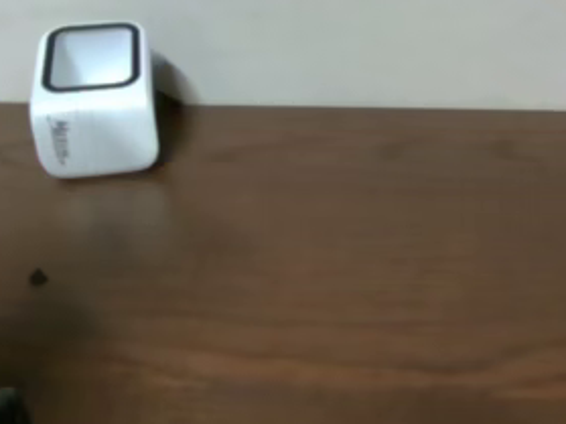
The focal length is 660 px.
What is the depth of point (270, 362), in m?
0.334
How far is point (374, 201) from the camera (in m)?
0.464
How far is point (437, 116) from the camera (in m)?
0.584
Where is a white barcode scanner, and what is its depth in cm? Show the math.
Location: (90, 98)
Endpoints: (31, 106), (150, 93)
Span in pixels = √((150 - 31)² + (106 - 93)²) = 120 px
Physical span ≈ 8.3 cm
Depth = focal length × physical span / span in pixels = 660 × 8.3 / 120 = 45.7 cm
